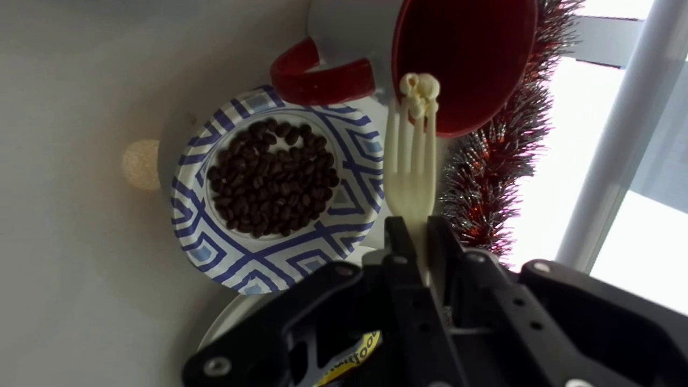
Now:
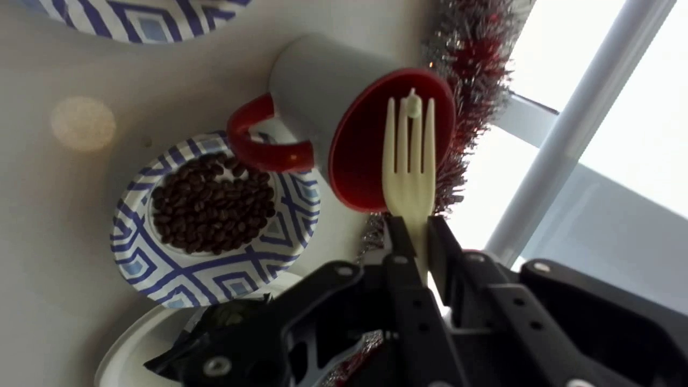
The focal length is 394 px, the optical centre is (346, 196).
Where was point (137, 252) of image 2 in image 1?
[203, 237]
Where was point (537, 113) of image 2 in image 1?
[616, 24]
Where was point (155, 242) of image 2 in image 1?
[220, 227]
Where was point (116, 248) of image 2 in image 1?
[180, 232]
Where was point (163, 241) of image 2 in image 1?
[228, 226]
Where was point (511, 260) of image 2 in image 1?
[617, 199]
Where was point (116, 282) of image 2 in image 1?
[191, 278]
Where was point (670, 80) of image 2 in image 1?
out of view
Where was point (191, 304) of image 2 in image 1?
[269, 289]
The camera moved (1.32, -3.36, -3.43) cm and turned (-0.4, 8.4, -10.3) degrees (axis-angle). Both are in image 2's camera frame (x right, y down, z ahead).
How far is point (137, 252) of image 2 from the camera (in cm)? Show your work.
Match in image 1: (203, 237)
Lens distortion: small
With the camera's turn undone = (203, 237) rotated by (0.4, -8.4, 10.3) degrees = (129, 204)
Parallax in y = 204 − 252 = -48 px
Pixels from centre = 204 − 196 = 8 px
Depth = (focal length × move down − pixels from centre × move ahead) ÷ parallax = (394 × (-3.36) − 8 × (-3.43)) ÷ (-48) = (-1323.84 − (-27.44)) ÷ (-48) = -1296.4 ÷ (-48) = 27.0 cm
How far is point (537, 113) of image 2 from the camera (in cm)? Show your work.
Match in image 1: (616, 24)
Lens distortion: small
With the camera's turn undone = (616, 24) rotated by (0.4, -8.4, 10.3) degrees = (563, 78)
Parallax in y = 78 − 113 = -35 px
Pixels from centre = 78 − 196 = -118 px
Depth = (focal length × move down − pixels from centre × move ahead) ÷ parallax = (394 × (-3.36) − (-118) × (-3.43)) ÷ (-35) = (-1323.84 − 404.74) ÷ (-35) = -1728.58 ÷ (-35) = 49.4 cm
